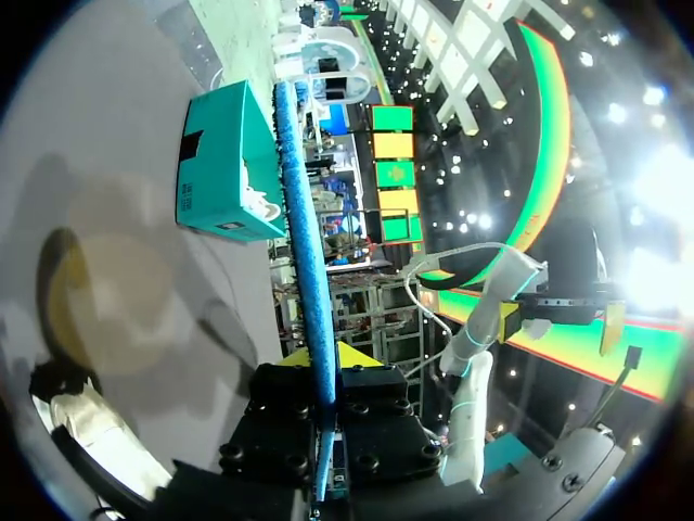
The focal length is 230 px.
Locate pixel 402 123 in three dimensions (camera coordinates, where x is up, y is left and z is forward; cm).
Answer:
(420.4, -193.6, 598.0)

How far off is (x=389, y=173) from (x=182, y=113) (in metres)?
6.949

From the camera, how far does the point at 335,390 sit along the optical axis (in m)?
0.065

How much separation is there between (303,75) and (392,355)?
6.058m

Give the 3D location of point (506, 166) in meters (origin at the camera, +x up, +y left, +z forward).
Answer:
(2.011, -3.600, 3.676)

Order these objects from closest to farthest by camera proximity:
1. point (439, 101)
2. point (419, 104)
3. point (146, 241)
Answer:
point (146, 241) → point (439, 101) → point (419, 104)

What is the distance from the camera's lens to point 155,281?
0.877 feet

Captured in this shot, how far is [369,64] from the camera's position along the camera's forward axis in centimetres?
439.7

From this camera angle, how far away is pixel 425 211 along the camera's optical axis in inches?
266.79

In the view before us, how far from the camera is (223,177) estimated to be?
1.099 ft

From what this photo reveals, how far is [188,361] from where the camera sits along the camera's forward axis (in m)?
0.309

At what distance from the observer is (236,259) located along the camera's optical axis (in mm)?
608

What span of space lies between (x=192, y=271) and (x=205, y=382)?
21.9 centimetres

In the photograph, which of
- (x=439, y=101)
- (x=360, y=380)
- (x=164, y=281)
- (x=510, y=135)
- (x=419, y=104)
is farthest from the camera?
(x=419, y=104)

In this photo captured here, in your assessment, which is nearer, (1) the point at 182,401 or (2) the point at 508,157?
(1) the point at 182,401

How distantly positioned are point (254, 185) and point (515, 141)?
16.993 feet

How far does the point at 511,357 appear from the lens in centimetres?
375.1

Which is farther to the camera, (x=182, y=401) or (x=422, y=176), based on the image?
(x=422, y=176)

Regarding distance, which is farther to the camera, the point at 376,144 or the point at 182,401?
the point at 376,144

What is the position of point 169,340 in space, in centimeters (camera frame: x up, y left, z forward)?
(-12.8, 27.1, 27.6)

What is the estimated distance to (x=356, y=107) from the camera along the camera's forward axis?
6168 millimetres

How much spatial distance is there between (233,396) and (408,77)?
8.511m

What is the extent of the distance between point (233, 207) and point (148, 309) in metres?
0.212
